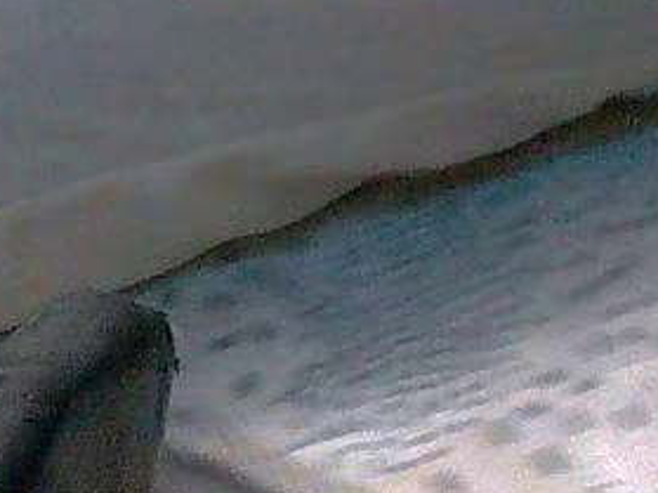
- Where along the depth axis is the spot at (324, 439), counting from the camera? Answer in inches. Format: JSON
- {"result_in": 9.9}
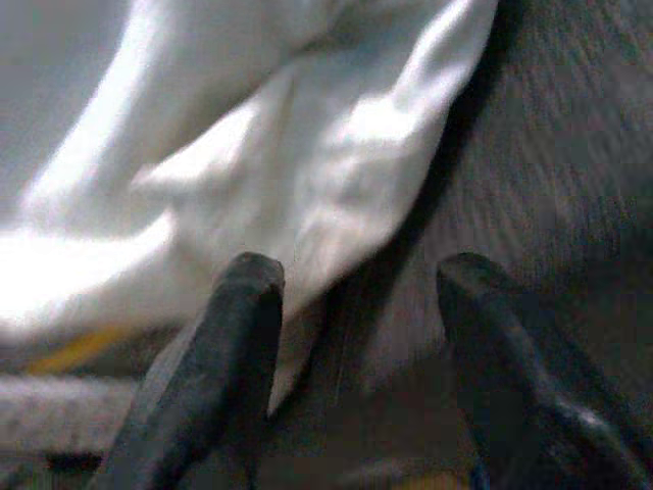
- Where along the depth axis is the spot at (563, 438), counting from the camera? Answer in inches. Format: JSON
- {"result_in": 2.2}
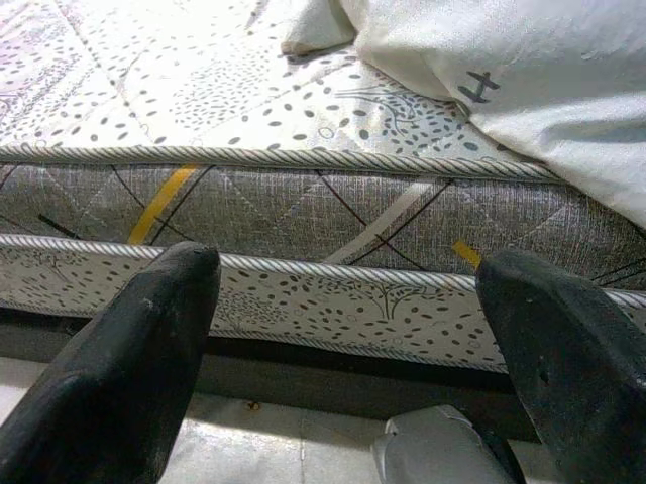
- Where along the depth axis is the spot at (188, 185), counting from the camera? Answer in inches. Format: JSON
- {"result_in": 10.1}
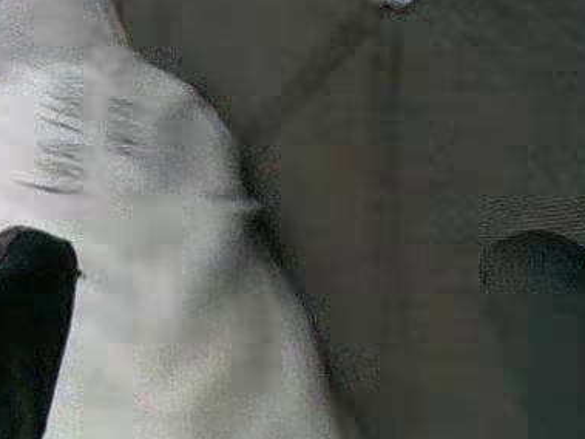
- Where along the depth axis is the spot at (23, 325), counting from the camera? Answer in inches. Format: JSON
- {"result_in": 3.0}
